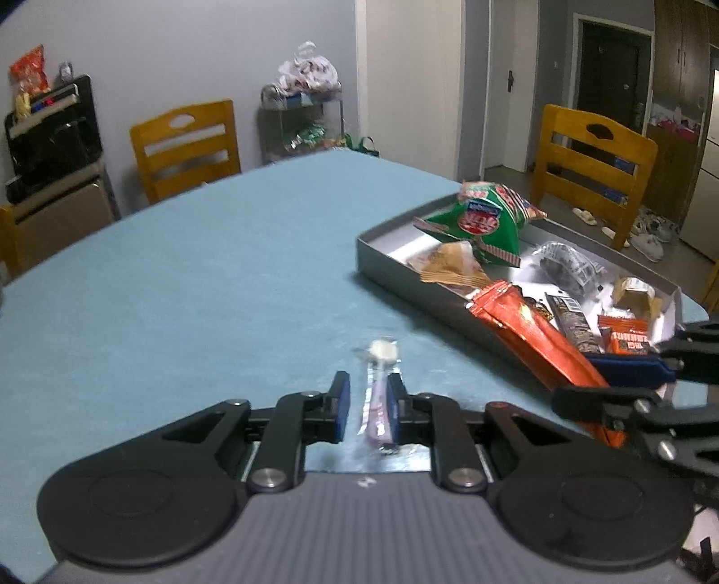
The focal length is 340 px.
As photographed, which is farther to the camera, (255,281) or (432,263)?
(255,281)

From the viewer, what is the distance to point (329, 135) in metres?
1.447

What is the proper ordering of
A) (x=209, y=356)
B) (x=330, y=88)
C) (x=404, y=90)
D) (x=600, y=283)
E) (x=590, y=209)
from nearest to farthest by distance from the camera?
(x=209, y=356) → (x=600, y=283) → (x=590, y=209) → (x=330, y=88) → (x=404, y=90)

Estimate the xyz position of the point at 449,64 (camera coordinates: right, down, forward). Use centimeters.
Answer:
(59.5, -163.7, 186.3)

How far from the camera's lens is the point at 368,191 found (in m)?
0.504

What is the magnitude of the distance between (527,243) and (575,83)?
4023mm

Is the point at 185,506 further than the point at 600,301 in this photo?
No

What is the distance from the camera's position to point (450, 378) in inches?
8.86

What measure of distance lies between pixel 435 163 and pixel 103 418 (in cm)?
259.3

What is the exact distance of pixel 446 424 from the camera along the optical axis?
0.286ft

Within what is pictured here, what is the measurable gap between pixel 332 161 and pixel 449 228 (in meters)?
0.417

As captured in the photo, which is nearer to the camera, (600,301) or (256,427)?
(256,427)

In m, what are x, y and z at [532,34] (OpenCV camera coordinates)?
(1.634, -2.555, 2.150)

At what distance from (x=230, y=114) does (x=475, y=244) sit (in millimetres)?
1200

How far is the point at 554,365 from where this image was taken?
0.460 feet

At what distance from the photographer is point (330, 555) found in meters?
0.039

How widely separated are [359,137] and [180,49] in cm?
109.4

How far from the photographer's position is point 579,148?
2713 mm

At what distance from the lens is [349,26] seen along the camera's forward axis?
4.268ft

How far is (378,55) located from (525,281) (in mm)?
1889

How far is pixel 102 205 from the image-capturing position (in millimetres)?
783

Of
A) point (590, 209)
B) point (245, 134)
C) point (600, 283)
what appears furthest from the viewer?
point (245, 134)

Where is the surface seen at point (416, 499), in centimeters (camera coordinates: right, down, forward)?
(1.0, 3.8, 5.3)
